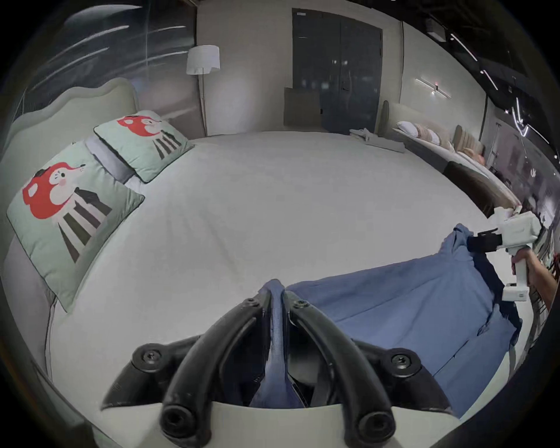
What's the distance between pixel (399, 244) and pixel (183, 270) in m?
0.402 m
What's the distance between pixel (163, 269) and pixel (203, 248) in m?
0.085 m
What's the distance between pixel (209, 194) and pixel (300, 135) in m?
0.698 m
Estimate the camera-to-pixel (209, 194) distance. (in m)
0.409 m
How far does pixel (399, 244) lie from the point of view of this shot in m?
0.276 m
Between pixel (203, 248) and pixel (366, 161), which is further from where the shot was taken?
pixel (366, 161)
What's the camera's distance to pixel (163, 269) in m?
0.240 m
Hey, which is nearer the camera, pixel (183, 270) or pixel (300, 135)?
pixel (183, 270)
